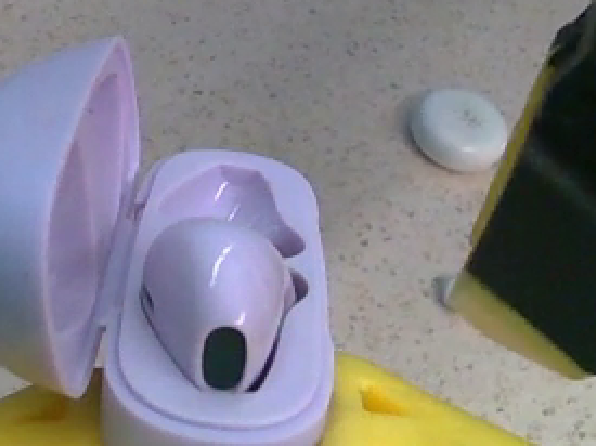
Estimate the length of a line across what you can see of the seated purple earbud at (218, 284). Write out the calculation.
True size ≈ 1.4 cm
Edges: (218, 219), (218, 390)
Size in the image = 390 − 219 = 171 px
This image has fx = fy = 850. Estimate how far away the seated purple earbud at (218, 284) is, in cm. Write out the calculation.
Distance = focal length × true size / size in the image = 850 × 1.4 / 171 = 7.0 cm
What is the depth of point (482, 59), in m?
0.49
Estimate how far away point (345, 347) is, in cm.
35.0
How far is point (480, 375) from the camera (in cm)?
35.2
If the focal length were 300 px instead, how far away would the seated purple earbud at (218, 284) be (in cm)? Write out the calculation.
Distance = focal length × true size / size in the image = 300 × 1.4 / 171 = 2.5 cm
